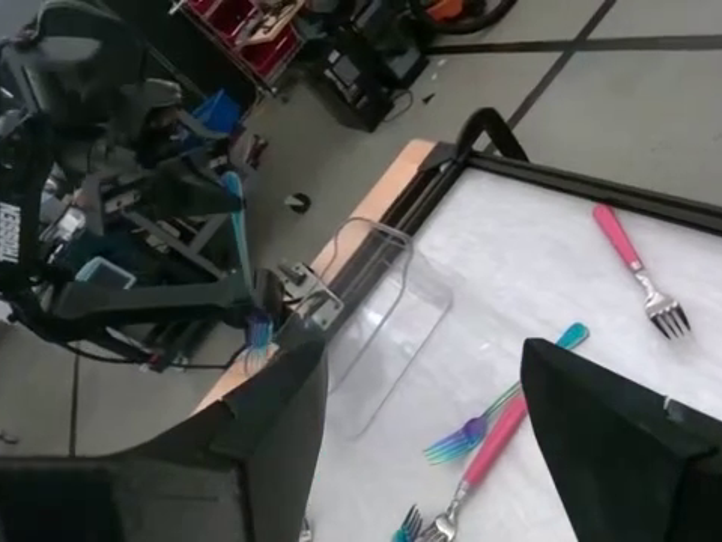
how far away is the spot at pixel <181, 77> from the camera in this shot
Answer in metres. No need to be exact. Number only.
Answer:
4.06
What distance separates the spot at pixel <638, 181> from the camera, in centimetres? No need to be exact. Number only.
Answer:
153
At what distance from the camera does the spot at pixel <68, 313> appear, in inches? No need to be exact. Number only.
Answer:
25
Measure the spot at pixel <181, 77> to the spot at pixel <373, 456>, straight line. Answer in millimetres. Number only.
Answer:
4219
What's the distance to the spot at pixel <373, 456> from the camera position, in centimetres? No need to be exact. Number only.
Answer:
56
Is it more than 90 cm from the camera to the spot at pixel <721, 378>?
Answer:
no
